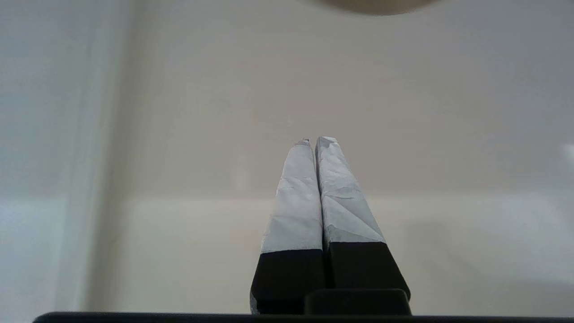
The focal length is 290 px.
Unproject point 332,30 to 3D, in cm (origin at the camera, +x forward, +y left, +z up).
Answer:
(35.1, -5.4, 16.4)

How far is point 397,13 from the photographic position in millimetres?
360

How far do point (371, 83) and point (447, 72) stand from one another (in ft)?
0.31

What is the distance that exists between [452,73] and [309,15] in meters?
0.19

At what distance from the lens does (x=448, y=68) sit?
34.5 centimetres

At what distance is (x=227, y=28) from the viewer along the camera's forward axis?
0.35 m

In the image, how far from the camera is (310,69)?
343mm

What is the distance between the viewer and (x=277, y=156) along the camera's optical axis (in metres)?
0.32

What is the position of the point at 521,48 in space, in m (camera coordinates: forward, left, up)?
(0.349, -0.283, 0.142)

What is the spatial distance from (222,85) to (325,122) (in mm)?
124

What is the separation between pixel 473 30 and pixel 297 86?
0.23 meters

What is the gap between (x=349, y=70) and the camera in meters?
0.34

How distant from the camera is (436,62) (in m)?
0.34

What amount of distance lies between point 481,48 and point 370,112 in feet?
0.54

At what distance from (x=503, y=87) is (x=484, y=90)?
23 mm

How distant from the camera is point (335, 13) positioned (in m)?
0.36

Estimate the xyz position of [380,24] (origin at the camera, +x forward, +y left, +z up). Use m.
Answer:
(0.355, -0.114, 0.173)

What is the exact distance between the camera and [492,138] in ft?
1.07
